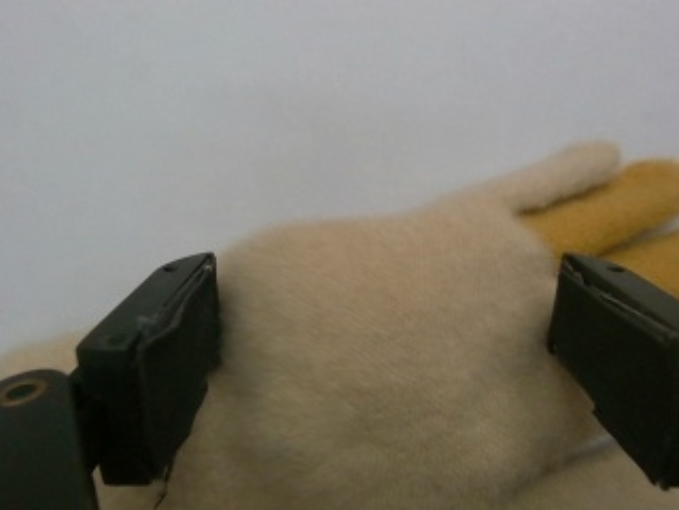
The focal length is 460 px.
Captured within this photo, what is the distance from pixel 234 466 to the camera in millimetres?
93

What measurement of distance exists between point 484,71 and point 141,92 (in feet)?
0.428

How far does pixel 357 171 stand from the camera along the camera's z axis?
158 millimetres

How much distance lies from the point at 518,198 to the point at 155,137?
12.3 cm

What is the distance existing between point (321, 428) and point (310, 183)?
86mm

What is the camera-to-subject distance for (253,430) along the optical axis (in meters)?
0.094

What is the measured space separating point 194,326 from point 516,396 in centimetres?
7.1

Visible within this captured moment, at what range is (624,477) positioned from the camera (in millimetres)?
100

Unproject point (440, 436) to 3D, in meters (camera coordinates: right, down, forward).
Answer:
(0.021, 0.037, 0.095)

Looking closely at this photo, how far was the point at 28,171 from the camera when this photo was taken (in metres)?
0.154

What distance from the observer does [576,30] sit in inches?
7.59

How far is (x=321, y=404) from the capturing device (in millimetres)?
94

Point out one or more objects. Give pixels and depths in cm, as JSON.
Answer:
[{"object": "beige glove", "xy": [376, 351], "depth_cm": 9.8}]

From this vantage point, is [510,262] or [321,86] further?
[321,86]

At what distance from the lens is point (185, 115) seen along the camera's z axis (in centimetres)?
16.5

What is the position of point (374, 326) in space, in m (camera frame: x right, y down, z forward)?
(0.008, 0.016, 0.102)

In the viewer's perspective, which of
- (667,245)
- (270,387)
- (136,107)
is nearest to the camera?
(270,387)

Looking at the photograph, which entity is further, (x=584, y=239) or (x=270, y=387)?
(x=584, y=239)
